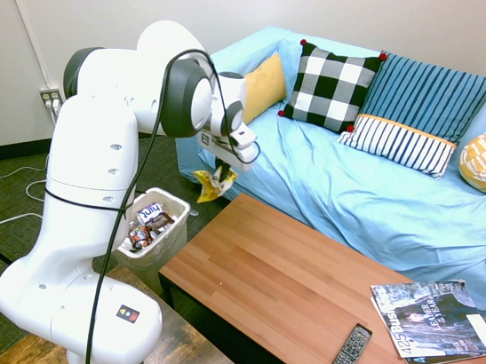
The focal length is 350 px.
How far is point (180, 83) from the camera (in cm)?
45.3
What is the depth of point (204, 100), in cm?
47.2
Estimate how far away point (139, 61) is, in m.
0.467
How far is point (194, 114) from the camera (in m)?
0.467
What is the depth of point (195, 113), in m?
0.465
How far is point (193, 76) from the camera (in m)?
0.458
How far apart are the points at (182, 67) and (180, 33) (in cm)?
10.4
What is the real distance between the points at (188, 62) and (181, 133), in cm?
10.0
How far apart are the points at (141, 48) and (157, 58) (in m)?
0.086
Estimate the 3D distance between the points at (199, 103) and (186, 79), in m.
0.034
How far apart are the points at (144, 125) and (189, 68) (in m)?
0.099
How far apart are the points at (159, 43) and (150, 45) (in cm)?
1.5
